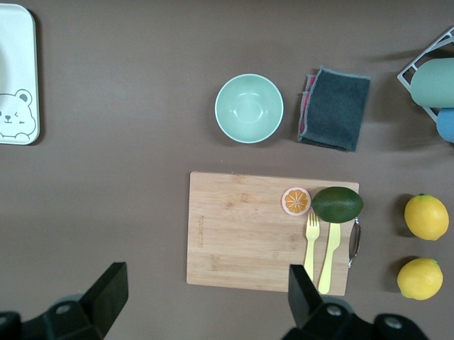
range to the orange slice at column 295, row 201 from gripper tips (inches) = 15.5
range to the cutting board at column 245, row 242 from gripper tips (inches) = 15.8
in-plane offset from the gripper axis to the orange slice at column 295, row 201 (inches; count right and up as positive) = 5.6, -1.6
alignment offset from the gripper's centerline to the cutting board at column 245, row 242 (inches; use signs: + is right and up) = 1.9, -5.1
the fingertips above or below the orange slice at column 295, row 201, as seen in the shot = below
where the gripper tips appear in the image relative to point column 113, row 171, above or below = below
